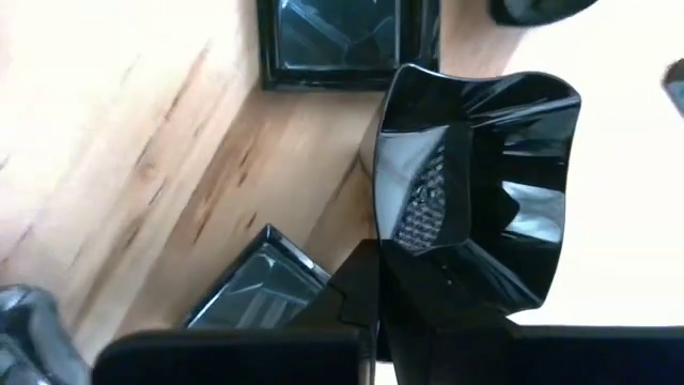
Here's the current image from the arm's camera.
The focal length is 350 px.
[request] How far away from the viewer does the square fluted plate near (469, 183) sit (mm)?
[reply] 120 mm
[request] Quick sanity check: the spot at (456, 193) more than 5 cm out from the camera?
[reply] Yes
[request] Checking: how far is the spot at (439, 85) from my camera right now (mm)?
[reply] 114 mm
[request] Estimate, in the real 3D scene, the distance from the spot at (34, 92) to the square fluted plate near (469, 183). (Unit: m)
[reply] 0.130 m
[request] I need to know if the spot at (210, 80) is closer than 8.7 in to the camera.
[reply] Yes
